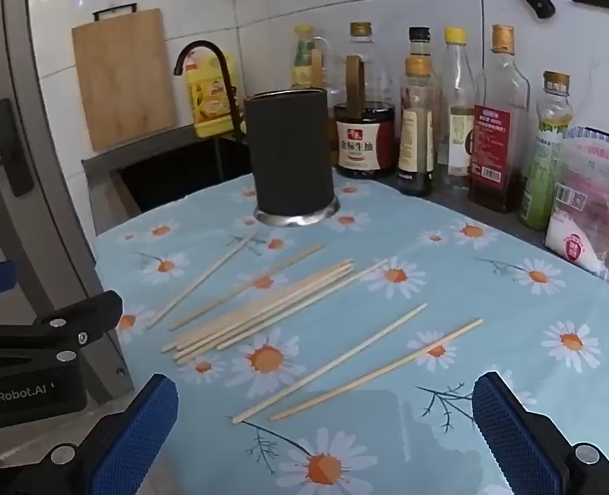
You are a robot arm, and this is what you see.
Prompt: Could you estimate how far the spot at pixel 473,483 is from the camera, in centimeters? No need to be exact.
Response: 17

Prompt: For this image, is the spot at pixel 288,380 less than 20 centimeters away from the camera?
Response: No

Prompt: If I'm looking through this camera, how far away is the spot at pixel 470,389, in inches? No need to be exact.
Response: 9

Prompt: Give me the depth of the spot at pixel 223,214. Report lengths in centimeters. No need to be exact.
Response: 52

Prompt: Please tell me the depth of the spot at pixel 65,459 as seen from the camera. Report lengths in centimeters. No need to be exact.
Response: 6

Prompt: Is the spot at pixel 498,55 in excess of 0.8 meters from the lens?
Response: No

